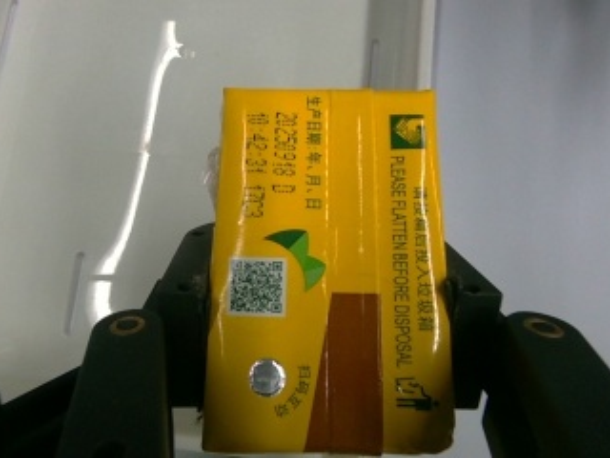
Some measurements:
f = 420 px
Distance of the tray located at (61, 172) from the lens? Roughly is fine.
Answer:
It's roughly 18 cm from the lens.
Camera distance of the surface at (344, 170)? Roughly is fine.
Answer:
About 8 cm.
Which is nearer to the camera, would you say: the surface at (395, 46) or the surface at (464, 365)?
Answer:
That would be the surface at (464, 365).
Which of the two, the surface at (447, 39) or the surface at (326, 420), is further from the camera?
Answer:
The surface at (447, 39).
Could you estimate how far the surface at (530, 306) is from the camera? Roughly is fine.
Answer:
Around 19 cm.
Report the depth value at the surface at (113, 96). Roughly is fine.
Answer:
Roughly 19 cm.
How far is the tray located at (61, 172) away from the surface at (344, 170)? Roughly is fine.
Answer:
I'd say 15 cm.
